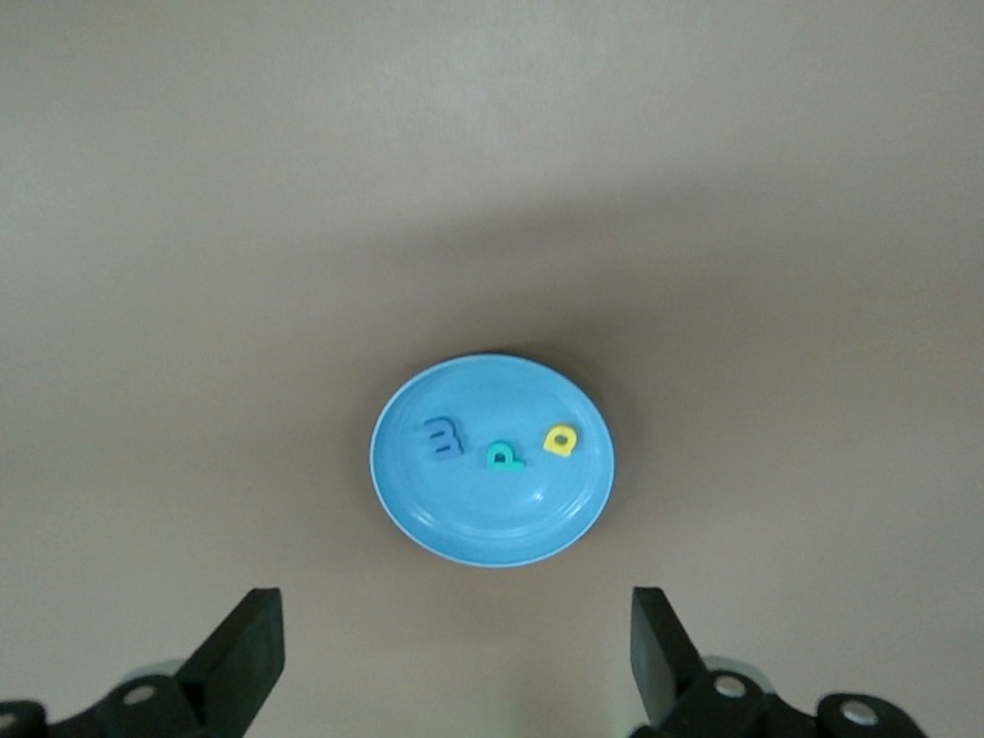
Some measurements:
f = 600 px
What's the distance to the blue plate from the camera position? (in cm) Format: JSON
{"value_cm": 49.2}

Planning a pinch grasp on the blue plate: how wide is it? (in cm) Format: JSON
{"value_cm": 19.6}

